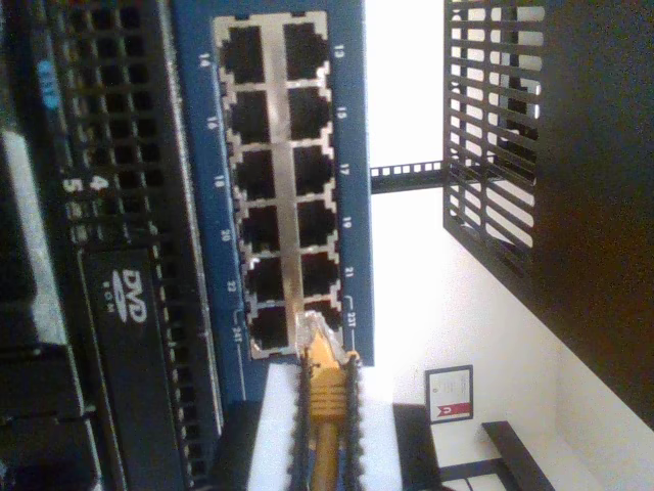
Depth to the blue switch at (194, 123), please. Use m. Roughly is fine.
approx. 0.15 meters

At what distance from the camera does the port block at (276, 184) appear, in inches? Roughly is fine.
approx. 6 inches

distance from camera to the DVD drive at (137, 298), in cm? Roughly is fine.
approx. 15 centimeters

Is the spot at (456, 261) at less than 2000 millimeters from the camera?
no

